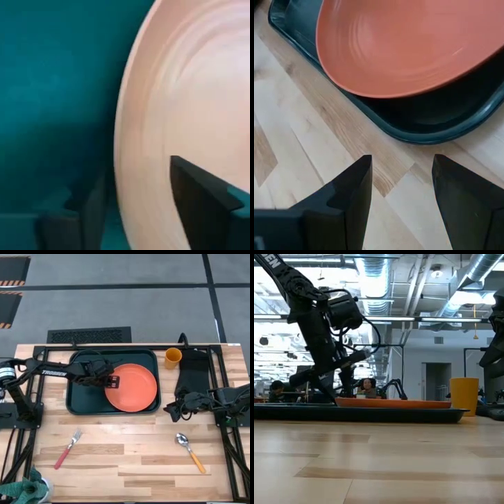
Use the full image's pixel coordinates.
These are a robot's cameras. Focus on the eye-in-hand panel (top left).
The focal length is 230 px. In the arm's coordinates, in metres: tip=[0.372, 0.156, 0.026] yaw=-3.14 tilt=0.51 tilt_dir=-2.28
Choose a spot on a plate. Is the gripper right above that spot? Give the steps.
Plate: at (227, 104)
Where the gripper would land: (137, 165)
Error right in the picture ~ 0.063 m
Error up in the picture ~ 0.034 m
Picture right, in the arm's axes = (cos(yaw), sin(yaw)) = (cos(-3.14), sin(-3.14)) = (-1.000, -0.002)
Picture up, in the arm's axes = (-sin(yaw), cos(yaw)) = (0.002, -1.000)
Move = error right * picture right + error up * picture up = 0.063 * (-1.000, -0.002) + 0.034 * (0.002, -1.000) = (-0.063, -0.034) m
New position = tip + move = (0.372, 0.156) + (-0.063, -0.034) = (0.309, 0.122) m
Distance to move = sqrt((-0.063)**2 + (-0.034)**2) = 0.072 m
Lined up (within 0.02 m)? 0.072 >= 0.02, so no
